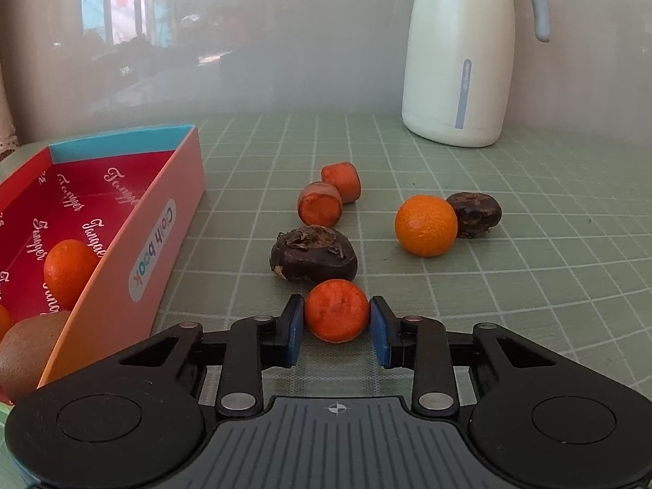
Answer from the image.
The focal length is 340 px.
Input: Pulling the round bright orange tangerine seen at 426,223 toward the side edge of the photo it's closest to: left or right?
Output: right
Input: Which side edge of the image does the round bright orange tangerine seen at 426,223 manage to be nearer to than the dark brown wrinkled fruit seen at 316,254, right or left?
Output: right
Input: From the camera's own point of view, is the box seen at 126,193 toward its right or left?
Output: left
